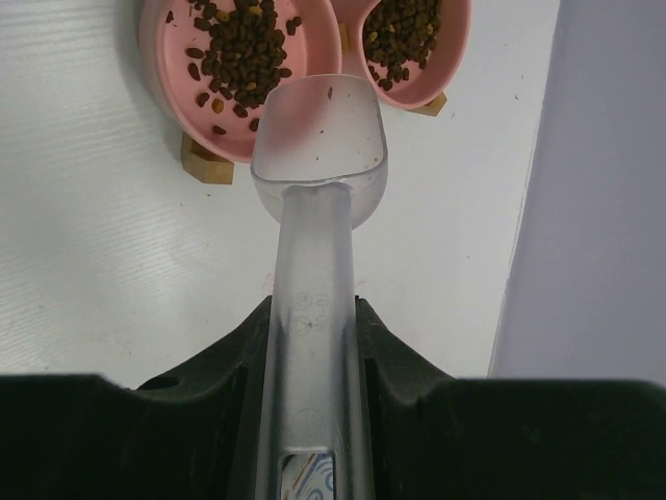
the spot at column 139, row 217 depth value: 29.4 centimeters.
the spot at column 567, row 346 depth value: 72.2 centimeters.
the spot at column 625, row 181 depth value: 55.0 centimeters.
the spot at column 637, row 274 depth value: 58.4 centimeters.
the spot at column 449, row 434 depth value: 3.6 centimeters.
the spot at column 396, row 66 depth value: 34.8 centimeters.
